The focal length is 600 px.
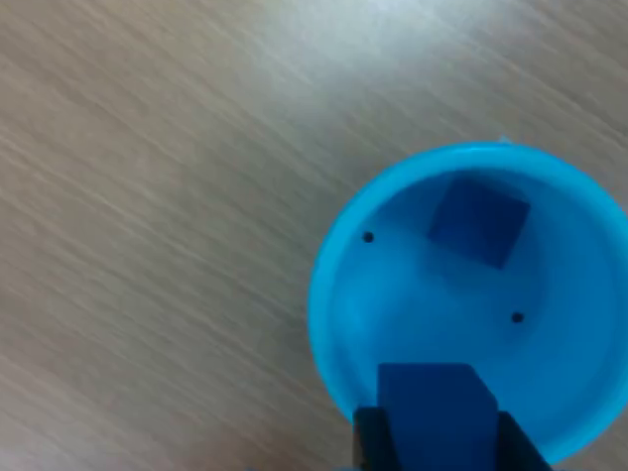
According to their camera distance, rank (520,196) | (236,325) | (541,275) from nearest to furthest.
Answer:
(520,196) < (541,275) < (236,325)

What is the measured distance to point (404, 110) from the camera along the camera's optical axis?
0.807ft

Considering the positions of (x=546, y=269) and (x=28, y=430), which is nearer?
(x=546, y=269)

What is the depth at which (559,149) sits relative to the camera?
0.24 meters

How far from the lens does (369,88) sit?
0.806 ft

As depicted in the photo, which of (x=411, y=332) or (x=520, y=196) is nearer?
(x=520, y=196)

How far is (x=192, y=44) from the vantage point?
0.25m

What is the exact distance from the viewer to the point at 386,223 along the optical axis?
0.800 feet

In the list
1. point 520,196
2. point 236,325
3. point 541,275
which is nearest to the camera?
point 520,196

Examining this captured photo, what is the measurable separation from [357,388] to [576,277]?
8.7 cm

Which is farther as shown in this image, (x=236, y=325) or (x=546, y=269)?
(x=236, y=325)

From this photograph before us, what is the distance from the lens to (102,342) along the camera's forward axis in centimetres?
26.3

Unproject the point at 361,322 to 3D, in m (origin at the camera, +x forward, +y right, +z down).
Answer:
(0.248, 0.020, 0.036)

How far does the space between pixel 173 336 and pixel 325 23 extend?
0.14 meters

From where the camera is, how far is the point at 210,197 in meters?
0.25

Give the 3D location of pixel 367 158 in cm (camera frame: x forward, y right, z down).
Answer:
(24.9, 2.2, -3.2)

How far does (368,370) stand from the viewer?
22.5 cm

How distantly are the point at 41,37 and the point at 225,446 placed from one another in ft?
0.62

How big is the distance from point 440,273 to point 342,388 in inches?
3.15

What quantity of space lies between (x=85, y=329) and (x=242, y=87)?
0.12 meters

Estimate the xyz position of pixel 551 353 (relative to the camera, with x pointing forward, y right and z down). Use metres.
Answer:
(0.218, 0.085, 0.042)

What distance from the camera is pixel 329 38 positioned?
0.802ft

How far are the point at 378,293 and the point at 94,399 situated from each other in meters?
0.13
